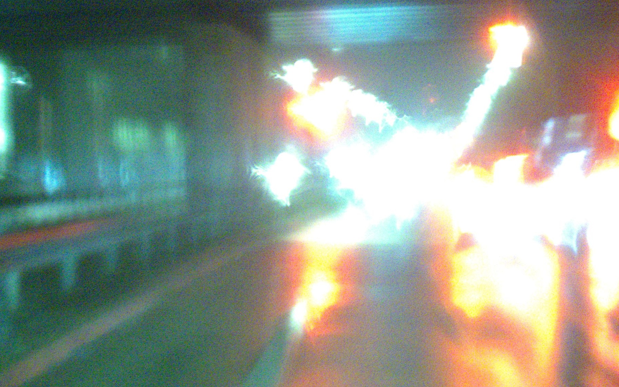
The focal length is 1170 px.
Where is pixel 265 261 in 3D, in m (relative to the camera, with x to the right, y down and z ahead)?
(-0.74, 1.12, 19.31)

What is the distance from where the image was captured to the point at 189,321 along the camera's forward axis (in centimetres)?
1211

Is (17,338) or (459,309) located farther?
(459,309)

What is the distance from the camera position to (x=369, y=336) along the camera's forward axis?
36.0ft

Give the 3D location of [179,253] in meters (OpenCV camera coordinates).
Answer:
(-2.13, 0.97, 19.22)

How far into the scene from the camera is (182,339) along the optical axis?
10.6 m

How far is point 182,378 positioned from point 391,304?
5163 mm

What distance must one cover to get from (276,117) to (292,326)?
2225 cm

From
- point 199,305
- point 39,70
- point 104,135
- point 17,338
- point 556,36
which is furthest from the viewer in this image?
point 39,70

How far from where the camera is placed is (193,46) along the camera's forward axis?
2784 cm

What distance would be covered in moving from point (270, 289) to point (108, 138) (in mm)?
59147

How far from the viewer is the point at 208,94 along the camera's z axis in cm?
2776

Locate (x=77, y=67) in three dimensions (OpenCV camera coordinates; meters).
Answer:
(-15.43, -8.36, 78.13)

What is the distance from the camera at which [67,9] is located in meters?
26.7

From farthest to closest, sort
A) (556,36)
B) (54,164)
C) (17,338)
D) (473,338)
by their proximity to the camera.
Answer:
(54,164), (556,36), (473,338), (17,338)

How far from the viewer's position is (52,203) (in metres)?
30.3

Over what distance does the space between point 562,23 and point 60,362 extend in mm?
23605

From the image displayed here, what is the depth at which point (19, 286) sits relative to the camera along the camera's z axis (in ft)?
36.2

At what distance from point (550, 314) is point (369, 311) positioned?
1104 cm

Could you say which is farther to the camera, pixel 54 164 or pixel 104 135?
pixel 104 135

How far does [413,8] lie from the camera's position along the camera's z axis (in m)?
27.4

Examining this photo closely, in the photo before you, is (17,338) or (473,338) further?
(473,338)

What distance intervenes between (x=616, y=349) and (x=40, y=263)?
521cm
